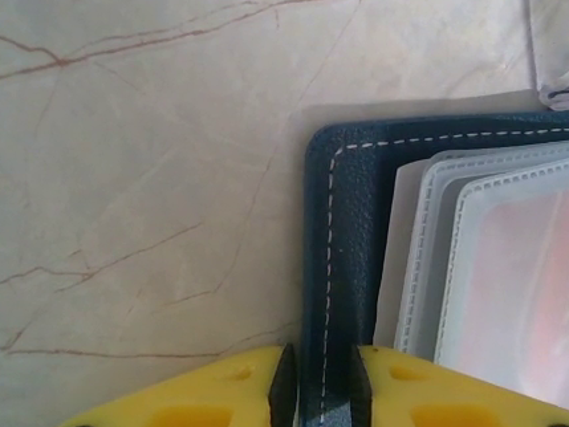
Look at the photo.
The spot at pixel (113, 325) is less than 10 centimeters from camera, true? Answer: yes
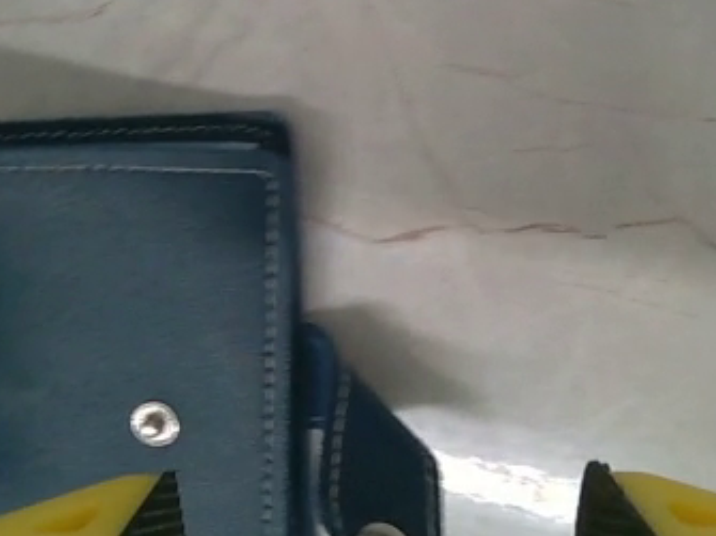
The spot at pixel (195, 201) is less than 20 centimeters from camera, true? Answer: yes
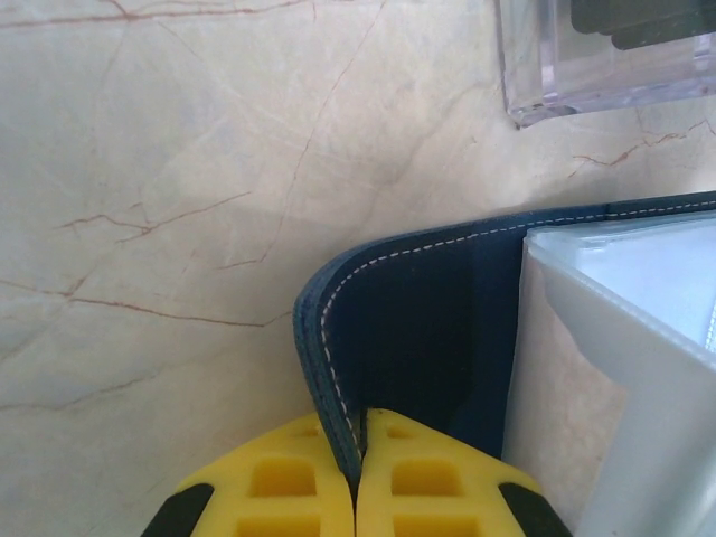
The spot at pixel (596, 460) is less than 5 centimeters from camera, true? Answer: no
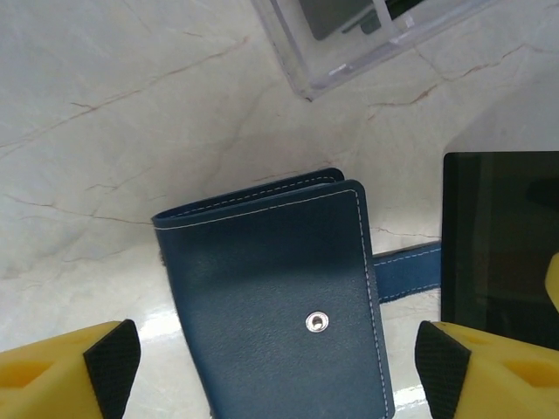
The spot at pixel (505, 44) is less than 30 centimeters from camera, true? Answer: yes
